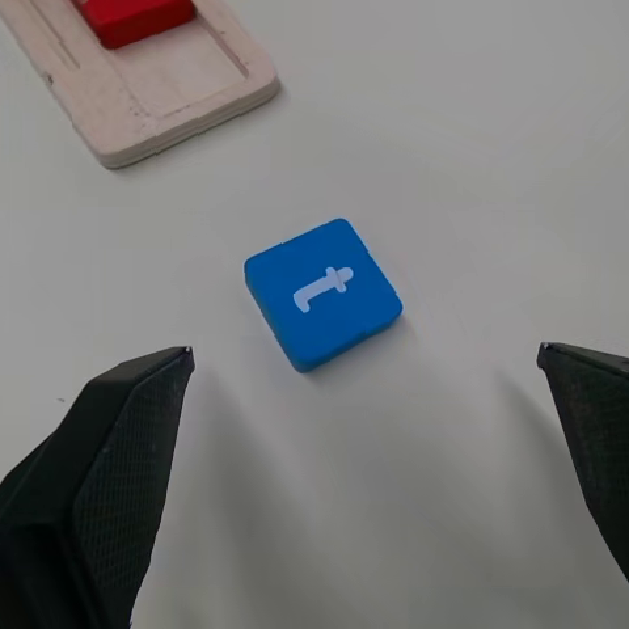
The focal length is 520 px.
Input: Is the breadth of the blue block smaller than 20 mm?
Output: No.
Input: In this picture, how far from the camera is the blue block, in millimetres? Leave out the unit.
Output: 123
